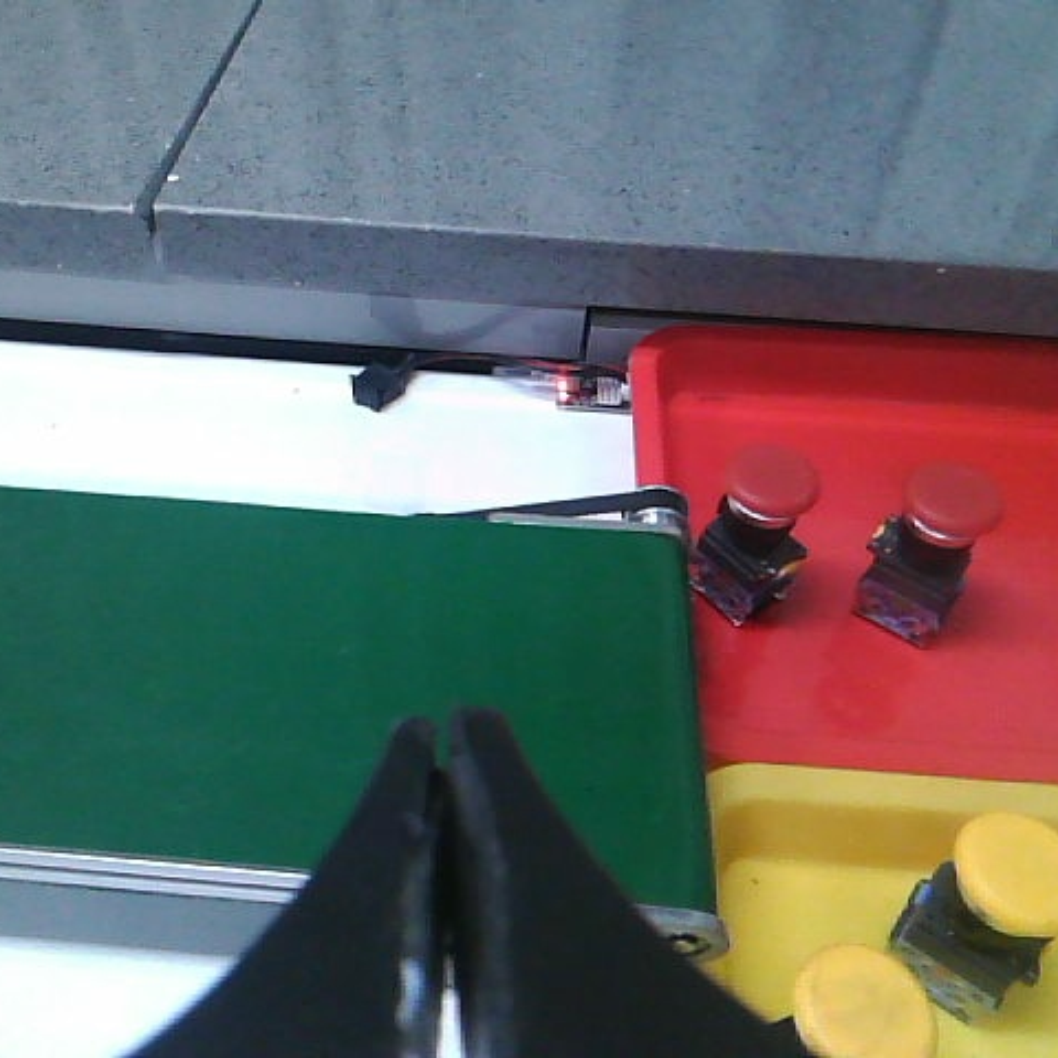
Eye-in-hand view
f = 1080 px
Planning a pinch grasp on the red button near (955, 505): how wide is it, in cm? Roughly 3.5 cm
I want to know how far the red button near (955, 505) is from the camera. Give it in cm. Roughly 42.6 cm
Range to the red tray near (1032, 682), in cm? Roughly 46.0 cm
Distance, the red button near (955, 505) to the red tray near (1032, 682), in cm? Roughly 9.5 cm
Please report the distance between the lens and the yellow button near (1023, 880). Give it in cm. Roughly 32.3 cm
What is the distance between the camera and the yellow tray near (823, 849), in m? Roughly 0.401 m
